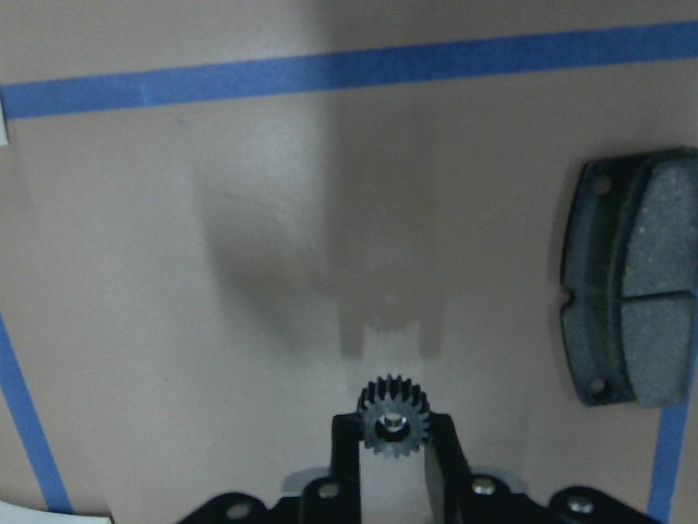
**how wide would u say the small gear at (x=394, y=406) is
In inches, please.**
0.8 inches

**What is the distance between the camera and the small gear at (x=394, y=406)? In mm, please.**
Roughly 147 millimetres.

